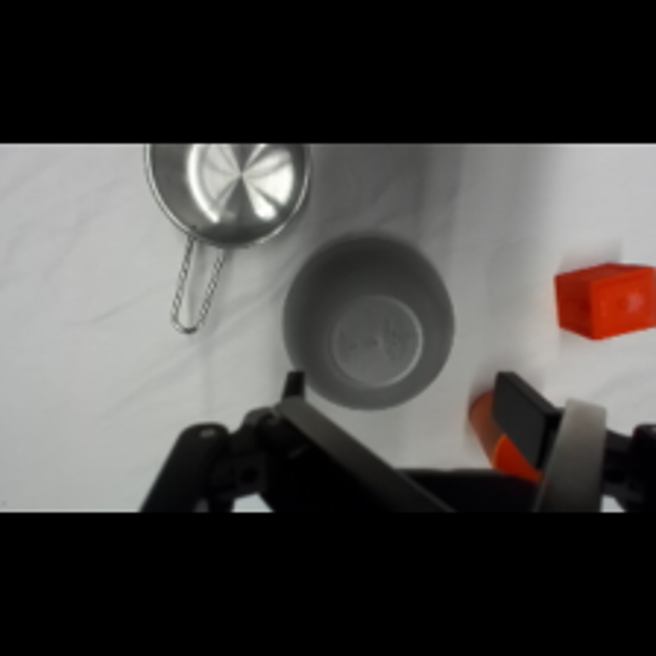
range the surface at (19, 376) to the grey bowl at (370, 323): 37.9 cm.
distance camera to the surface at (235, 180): 33.3 cm.
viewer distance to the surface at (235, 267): 36.0 cm.
